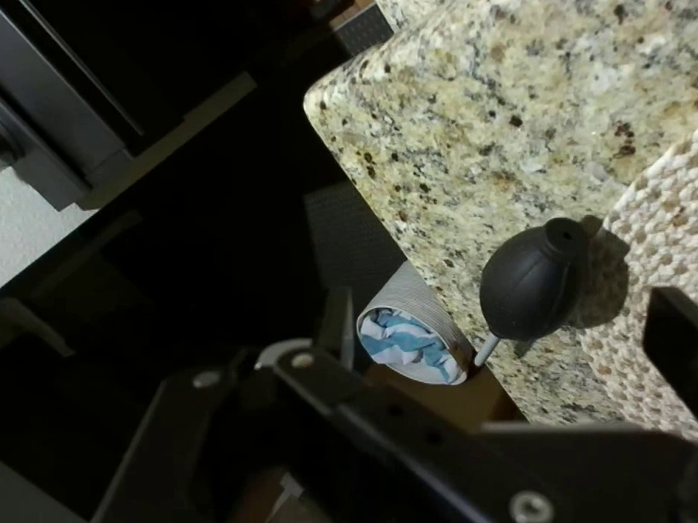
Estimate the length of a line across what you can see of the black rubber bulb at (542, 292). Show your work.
Actual span ≈ 4.9 cm
Edge pixels: (481, 278), (577, 301)
Apparent span = √((577 - 481)² + (301 - 278)²) = 99 px
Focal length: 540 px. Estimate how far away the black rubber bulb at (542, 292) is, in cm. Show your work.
Depth = focal length · actual span / apparent span = 540 · 4.9 / 99 = 26.7 cm
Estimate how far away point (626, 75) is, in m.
0.222
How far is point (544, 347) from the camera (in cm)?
38.0
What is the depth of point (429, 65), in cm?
26.5
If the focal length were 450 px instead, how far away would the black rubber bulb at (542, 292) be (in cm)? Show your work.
Depth = focal length · actual span / apparent span = 450 · 4.9 / 99 = 22.3 cm
